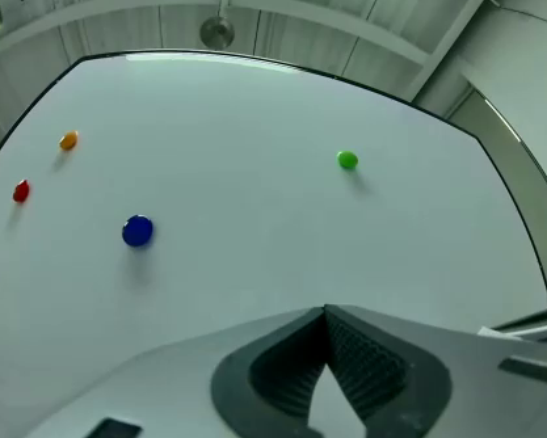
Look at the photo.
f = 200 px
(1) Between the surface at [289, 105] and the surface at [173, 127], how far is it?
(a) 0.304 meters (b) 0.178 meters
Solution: b
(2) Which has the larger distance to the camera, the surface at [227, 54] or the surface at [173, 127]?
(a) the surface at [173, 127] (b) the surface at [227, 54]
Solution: b
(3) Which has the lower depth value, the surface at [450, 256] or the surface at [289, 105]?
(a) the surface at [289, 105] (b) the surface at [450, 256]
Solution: b
